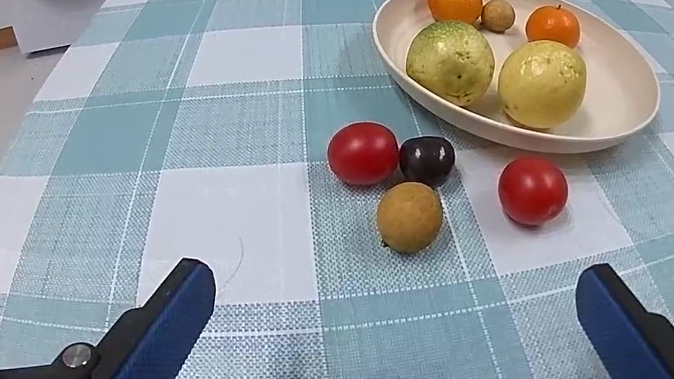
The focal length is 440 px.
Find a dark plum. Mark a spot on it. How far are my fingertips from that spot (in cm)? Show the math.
Where the fingertips would meet: at (393, 250), depth ≈ 13.1 cm
Dark plum: at (426, 160), depth ≈ 19.3 cm
Forward = object depth − fingertip depth = 19.3 − 13.1 = 6.2 cm
Right of the fingertips ≈ 1.5 cm
Down from the fingertips ≈ -2.5 cm
Straight-line distance = √(forward² + right² + down²) = √(6.2² + 1.5² + (-2.5)²) = 6.9 cm
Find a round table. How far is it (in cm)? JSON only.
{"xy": [180, 133], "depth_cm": 21.8}
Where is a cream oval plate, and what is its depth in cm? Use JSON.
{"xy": [631, 89], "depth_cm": 27.0}
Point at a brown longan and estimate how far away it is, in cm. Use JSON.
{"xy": [409, 217], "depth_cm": 16.3}
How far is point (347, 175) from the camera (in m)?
0.19
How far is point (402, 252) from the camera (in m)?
0.18
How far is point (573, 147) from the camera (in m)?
0.20
